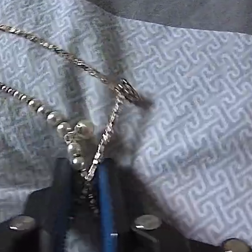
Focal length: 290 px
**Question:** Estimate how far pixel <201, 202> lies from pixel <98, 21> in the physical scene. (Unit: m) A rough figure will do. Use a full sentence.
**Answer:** The estimated distance from pixel <201, 202> to pixel <98, 21> is 0.09 meters.

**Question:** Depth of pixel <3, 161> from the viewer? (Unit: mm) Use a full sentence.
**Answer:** Measured from the camera, pixel <3, 161> is 107 millimeters away.

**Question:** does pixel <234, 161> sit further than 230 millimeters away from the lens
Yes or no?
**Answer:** No

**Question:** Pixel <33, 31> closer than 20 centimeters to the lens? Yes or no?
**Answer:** Yes

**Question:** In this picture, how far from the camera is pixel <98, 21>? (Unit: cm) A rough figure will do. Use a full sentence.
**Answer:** The camera is separated from pixel <98, 21> by 13 centimeters.

